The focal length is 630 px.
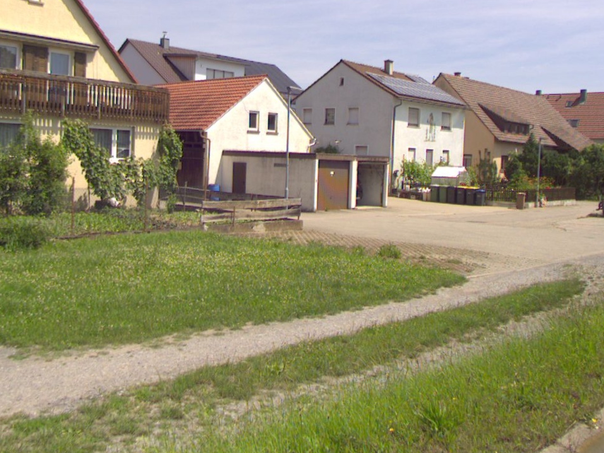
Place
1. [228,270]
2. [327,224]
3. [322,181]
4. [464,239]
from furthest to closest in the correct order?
[322,181] → [327,224] → [464,239] → [228,270]

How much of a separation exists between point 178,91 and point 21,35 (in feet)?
51.7

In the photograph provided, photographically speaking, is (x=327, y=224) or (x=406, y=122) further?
(x=406, y=122)

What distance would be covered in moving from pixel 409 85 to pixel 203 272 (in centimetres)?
3943

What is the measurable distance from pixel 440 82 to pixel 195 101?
1244 inches

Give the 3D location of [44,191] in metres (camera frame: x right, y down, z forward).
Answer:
(-7.82, -0.99, 18.27)

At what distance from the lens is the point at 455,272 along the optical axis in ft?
38.7

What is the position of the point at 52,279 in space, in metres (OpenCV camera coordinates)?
(-3.63, 0.76, 8.82)

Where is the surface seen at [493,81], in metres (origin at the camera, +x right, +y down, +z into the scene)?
(19.28, -14.33, 65.96)

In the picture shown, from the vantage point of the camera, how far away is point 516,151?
5567 centimetres

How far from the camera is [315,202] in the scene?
27869mm

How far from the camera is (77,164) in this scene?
2105 cm

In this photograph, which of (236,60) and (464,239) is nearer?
(464,239)

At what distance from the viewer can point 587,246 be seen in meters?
17.7

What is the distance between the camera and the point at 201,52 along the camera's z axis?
168ft

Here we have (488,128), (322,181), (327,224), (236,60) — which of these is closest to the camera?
(327,224)

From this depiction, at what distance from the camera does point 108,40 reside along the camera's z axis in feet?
76.9

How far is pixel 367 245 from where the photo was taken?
15.2 m

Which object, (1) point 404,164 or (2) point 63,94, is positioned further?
(1) point 404,164

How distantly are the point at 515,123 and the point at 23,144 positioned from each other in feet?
161

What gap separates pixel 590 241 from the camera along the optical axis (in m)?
19.2

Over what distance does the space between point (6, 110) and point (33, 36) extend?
3.85 m

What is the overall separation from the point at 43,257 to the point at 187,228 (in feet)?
19.4
